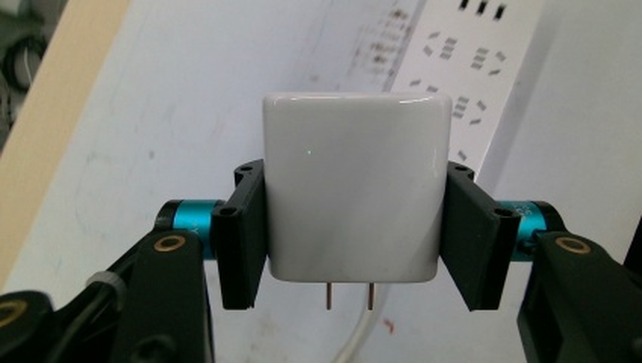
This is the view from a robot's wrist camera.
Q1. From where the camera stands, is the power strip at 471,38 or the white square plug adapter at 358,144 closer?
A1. The white square plug adapter, it seems.

